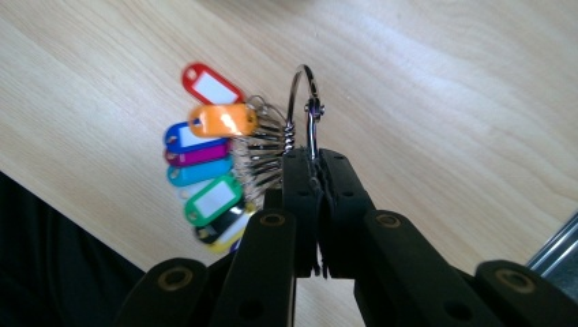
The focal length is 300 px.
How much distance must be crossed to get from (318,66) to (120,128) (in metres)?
0.146

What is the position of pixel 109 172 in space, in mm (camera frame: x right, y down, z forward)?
(-130, 7, 214)

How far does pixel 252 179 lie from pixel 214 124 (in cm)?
4.5

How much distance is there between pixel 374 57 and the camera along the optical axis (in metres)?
0.202

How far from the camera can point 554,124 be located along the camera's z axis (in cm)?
20.8

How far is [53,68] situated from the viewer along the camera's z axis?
204 mm

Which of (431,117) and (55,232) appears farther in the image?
(55,232)

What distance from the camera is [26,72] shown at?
0.205 m

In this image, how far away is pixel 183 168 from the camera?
20.5 centimetres

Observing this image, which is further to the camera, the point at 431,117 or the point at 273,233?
the point at 431,117

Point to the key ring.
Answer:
[310,108]

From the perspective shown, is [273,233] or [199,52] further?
[199,52]

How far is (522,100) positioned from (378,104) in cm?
10.1

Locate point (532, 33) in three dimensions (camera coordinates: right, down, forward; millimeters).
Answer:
(165, -88, 200)

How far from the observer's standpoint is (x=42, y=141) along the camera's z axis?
0.694ft

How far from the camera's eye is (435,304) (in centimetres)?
4.8

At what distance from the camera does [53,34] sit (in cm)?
20.1

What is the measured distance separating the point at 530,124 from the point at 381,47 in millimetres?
121
